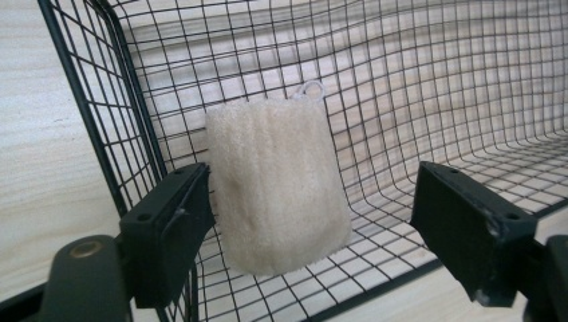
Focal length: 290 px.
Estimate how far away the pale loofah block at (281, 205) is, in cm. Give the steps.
True span ≈ 7.3 cm
Edge pixels: (264, 101), (292, 270)
Span in pixels = √((292 − 264)² + (270 − 101)²) = 171 px
Depth = focal length × true span / span in pixels = 290 × 7.3 / 171 = 12.4 cm
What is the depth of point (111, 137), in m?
0.16
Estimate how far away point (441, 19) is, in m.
0.21
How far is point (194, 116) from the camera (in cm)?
16.9
